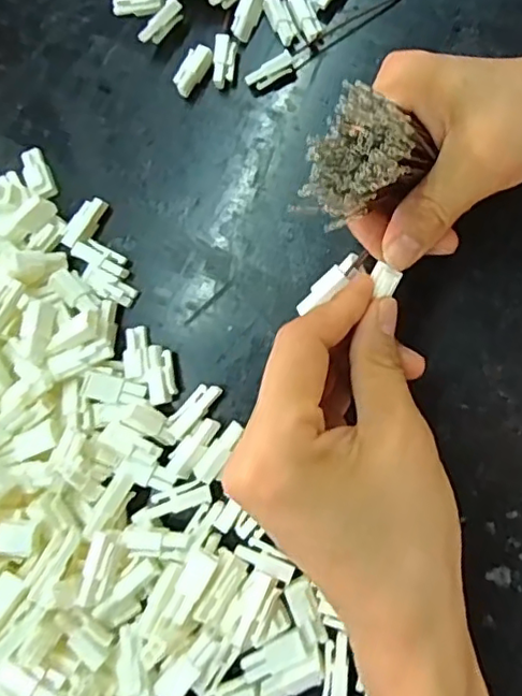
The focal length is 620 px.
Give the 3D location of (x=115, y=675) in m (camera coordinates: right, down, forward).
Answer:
(-0.049, 0.118, 0.286)

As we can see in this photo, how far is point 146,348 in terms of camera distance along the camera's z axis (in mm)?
294

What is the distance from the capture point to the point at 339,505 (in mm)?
196

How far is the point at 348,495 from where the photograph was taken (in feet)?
0.650

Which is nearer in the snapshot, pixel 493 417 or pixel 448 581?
pixel 448 581

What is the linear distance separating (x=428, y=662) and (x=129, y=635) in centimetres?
12.4

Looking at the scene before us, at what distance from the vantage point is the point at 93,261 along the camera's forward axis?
0.298 metres

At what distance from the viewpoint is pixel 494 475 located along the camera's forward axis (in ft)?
0.871

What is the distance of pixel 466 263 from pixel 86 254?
0.173 metres

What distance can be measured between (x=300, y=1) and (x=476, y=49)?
93mm

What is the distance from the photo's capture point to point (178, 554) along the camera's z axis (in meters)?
0.278

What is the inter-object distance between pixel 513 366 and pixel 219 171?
0.543ft

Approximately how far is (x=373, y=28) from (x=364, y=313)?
16.0 centimetres

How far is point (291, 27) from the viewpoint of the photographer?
0.941ft

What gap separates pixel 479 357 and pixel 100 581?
0.561ft

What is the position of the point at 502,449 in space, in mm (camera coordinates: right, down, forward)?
(106, 42, 266)

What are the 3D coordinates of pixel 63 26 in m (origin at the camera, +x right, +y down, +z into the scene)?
(-0.100, -0.169, 0.320)

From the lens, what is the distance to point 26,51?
1.055 ft

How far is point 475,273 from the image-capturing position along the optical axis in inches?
10.62
